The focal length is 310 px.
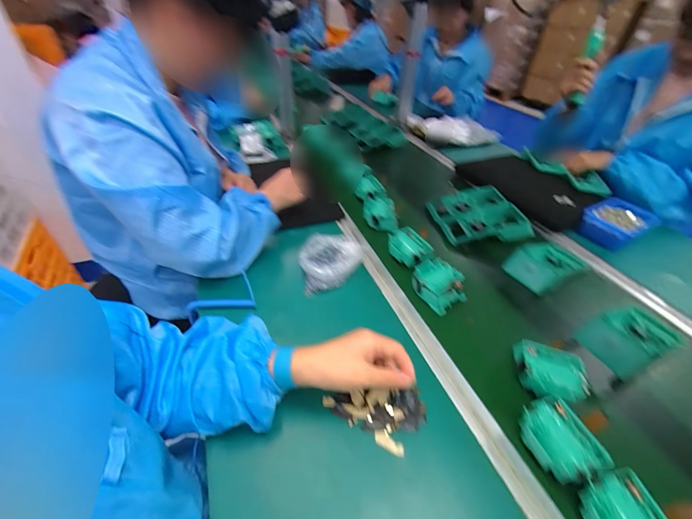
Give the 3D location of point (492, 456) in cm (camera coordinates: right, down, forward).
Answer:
(17.2, 23.0, 35.9)

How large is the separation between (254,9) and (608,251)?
2.942 feet

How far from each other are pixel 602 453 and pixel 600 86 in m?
1.08

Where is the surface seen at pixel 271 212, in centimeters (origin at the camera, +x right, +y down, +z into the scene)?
(-13.8, -8.6, 57.1)

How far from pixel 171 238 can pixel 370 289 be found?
33.3cm

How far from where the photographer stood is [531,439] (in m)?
0.35

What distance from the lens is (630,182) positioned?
0.85m

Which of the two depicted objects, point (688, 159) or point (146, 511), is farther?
point (688, 159)

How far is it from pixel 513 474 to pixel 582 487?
6.3 centimetres

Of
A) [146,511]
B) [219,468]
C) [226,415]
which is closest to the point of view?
[146,511]

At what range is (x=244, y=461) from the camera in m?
0.38

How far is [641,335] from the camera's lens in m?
0.48

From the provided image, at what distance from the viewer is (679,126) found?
0.81 m

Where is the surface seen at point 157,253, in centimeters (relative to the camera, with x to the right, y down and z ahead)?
(-30.0, -1.0, 48.8)

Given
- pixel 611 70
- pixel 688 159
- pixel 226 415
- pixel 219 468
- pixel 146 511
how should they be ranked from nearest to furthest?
1. pixel 146 511
2. pixel 226 415
3. pixel 219 468
4. pixel 688 159
5. pixel 611 70

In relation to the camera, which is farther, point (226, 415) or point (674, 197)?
point (674, 197)

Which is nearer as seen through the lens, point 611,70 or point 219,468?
point 219,468

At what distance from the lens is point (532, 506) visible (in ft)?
1.08

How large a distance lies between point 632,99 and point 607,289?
66.6 cm

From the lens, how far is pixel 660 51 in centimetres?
98.7

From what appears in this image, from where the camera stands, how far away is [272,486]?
367mm

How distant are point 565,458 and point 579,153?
3.159 feet

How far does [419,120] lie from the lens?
127.6 cm
